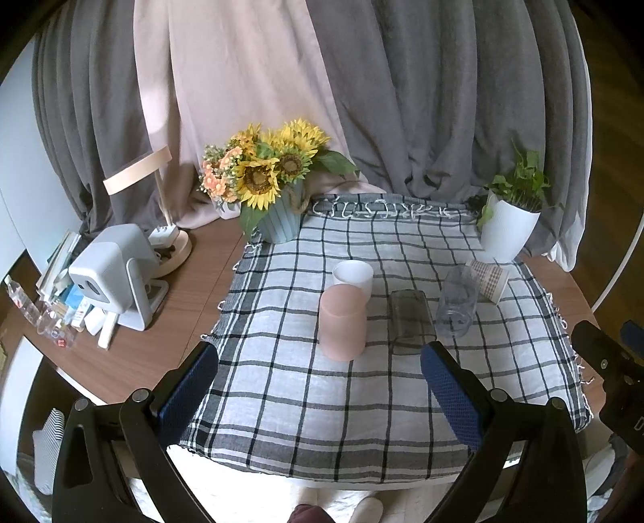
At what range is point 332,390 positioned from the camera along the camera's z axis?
0.322 metres

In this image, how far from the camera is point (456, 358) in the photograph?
333 mm

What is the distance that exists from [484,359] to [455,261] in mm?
241

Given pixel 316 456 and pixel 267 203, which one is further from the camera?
pixel 267 203

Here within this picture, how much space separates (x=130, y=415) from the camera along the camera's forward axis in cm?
5.1

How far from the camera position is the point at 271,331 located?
1.320 feet

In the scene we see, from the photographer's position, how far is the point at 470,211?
23.03 inches

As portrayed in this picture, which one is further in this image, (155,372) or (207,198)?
(207,198)

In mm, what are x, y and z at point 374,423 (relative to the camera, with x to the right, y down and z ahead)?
(73, 199, 281)

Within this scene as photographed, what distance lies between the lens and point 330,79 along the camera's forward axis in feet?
1.524

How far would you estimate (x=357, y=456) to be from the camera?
249mm

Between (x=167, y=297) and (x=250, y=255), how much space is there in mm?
219

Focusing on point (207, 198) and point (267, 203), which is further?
point (207, 198)

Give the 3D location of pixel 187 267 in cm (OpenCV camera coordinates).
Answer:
(-32.7, -1.5, 55.4)

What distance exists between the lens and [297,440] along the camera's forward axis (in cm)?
27.1

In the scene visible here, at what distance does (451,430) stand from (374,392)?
0.128 metres

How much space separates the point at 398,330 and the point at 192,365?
0.356 m

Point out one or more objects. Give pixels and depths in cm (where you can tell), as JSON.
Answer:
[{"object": "white cup", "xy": [353, 275], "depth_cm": 40.4}, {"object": "sunflower vase", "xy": [278, 192], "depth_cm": 39.4}, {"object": "pink cup", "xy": [342, 322], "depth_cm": 29.7}, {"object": "checked cloth", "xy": [322, 394], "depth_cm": 31.8}, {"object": "white plant pot", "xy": [508, 229], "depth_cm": 41.8}, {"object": "clear plastic cup", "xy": [457, 308]}]
